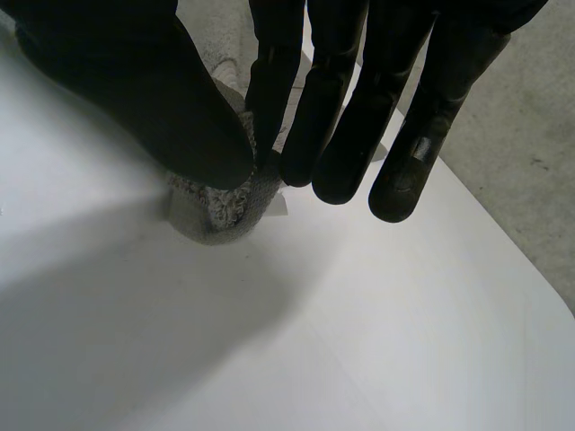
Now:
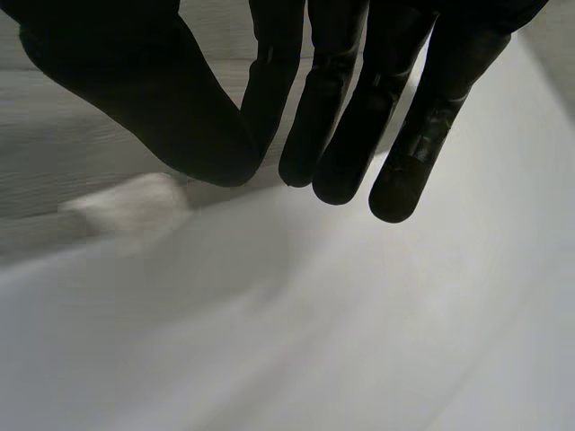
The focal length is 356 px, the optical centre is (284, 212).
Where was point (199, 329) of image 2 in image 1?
out of view
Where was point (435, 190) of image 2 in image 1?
[387, 293]
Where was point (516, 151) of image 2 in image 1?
[442, 228]
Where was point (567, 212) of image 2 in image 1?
[504, 287]
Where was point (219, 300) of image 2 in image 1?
out of view
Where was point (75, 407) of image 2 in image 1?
out of view
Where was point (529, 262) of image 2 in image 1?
[505, 362]
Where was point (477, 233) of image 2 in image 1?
[446, 340]
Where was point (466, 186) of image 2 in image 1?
[416, 279]
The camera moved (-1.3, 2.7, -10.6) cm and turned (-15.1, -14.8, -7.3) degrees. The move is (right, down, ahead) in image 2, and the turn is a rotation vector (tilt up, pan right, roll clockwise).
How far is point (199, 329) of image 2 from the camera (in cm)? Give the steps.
Match in image 1: out of view, so can't triangulate
Estimated depth ≈ 20.5 cm
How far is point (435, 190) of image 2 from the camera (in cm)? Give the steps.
Match in image 1: (387, 293)
Lens distortion: small
Corrected for the turn = (387, 293) rotated by (15.1, 14.8, 7.3) degrees = (486, 221)
Parallax in x = 486 - 435 = 51 px
Pixels from centre = 486 - 284 = 202 px
Depth = (focal length · move right - pixels from centre · move ahead) / parallax = (356 · (-1.3) - 202 · (-10.6)) / 51 = (-462.8 - (-2141.2)) / 51 = 1678.4 / 51 = 32.9 cm
